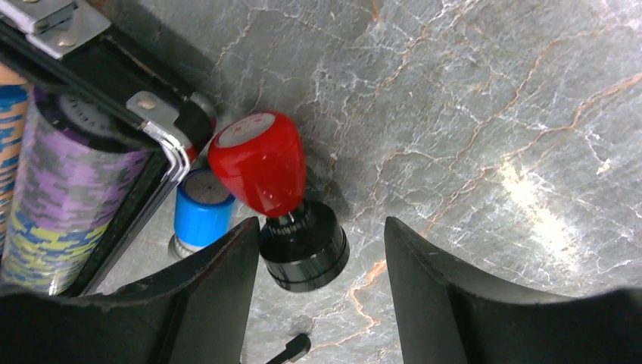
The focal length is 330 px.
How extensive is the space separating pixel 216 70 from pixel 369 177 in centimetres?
7.9

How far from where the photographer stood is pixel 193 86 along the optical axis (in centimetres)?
13.5

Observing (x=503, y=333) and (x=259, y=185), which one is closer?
(x=503, y=333)

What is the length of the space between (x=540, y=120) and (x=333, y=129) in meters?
0.078

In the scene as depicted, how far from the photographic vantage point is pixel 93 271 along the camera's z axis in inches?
8.06

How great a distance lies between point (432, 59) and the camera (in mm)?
112

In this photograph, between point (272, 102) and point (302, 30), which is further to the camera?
point (272, 102)

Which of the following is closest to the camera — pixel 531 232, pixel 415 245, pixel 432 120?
pixel 415 245

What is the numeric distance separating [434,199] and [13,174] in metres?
0.192

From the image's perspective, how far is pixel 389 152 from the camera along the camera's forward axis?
140 mm

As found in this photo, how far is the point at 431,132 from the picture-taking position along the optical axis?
0.426 feet

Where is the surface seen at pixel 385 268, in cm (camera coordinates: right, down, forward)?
(3.5, 5.1, 19.4)

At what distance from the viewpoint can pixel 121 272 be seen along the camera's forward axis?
26.1 cm

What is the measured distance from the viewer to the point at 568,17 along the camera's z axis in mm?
97

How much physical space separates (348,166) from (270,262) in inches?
2.11

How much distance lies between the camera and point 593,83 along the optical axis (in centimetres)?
10.7

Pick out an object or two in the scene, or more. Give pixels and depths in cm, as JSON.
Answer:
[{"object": "blue stamp", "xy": [199, 211], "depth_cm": 14.6}, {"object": "red handle", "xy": [260, 167], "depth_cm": 11.5}]

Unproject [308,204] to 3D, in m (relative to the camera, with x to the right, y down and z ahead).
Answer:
(-0.008, 0.009, 0.141)
